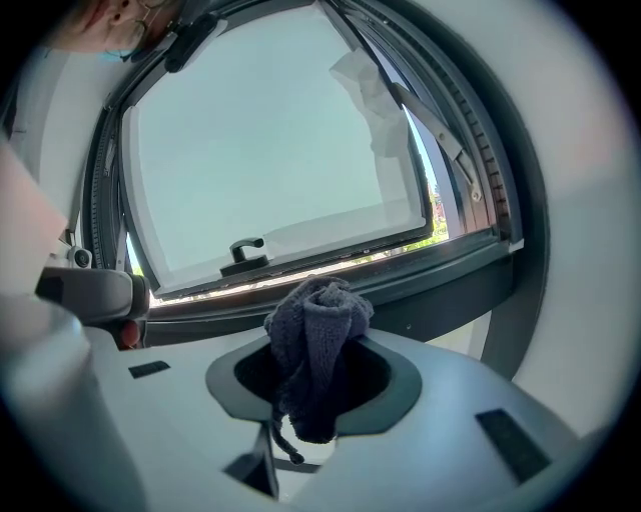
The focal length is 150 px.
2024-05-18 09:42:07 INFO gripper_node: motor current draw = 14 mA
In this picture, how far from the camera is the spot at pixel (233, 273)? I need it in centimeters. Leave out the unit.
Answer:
30.1
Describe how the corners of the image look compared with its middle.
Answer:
The corners are dark and blurred, while the middle is brighter and clearer.
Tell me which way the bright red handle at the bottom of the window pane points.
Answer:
The handle is black, not red; its tip points right.
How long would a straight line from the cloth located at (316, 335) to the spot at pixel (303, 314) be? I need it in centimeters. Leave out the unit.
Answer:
1.3
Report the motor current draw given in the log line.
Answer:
The log line gives a motor current draw of 14 mA.
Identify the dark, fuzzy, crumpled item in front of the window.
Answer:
It is a dark cloth, bunched up and held by the gripper.
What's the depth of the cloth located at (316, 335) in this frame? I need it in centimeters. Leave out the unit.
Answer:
7.0
